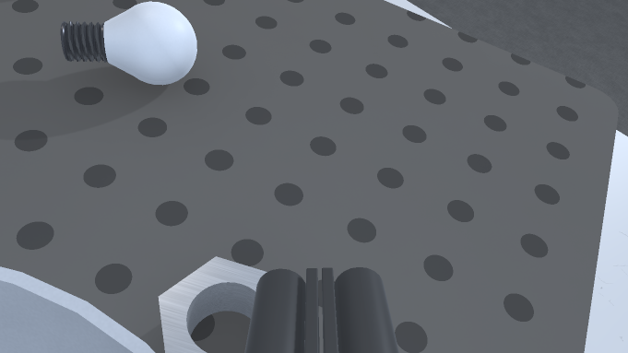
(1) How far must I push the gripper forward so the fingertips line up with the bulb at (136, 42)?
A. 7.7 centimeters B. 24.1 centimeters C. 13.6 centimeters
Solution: C
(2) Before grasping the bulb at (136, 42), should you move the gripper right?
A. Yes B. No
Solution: B
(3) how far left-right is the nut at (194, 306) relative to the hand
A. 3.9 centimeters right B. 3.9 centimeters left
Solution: B
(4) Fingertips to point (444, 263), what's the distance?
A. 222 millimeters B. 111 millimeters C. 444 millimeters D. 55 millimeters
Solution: B
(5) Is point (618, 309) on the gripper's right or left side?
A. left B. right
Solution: B
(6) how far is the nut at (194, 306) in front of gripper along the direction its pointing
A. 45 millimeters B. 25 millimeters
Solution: A
